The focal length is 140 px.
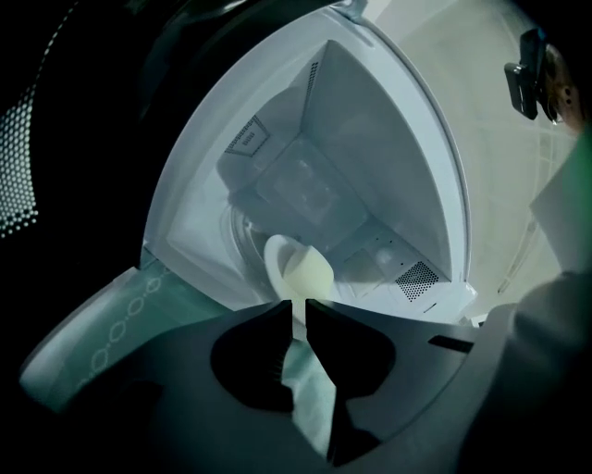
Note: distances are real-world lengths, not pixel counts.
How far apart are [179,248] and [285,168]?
10.36 inches

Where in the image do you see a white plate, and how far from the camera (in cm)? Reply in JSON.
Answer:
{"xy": [276, 263], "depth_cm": 15.2}

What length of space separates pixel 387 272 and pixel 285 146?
1.026ft

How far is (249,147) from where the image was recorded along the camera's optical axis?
18.3 centimetres

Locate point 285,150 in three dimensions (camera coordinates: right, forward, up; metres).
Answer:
(-0.026, 0.269, 0.175)

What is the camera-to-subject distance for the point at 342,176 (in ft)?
0.93

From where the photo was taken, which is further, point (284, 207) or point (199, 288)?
point (284, 207)

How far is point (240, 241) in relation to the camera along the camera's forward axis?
0.15 metres

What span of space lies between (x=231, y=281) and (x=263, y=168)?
0.803ft

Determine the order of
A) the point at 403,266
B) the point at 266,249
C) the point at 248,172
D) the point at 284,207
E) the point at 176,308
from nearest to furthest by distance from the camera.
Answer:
the point at 176,308 < the point at 266,249 < the point at 403,266 < the point at 248,172 < the point at 284,207

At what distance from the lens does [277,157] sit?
27.7 cm

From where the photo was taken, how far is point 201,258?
0.10 metres

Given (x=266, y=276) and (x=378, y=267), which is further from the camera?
(x=378, y=267)

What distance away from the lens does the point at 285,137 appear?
9.13 inches

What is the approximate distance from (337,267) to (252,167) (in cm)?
27.8

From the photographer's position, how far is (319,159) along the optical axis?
27.7cm

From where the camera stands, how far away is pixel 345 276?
275 mm

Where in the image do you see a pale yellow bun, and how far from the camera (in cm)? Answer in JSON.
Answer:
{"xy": [307, 273], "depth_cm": 15.5}

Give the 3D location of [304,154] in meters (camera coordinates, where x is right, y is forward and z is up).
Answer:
(0.016, 0.276, 0.170)
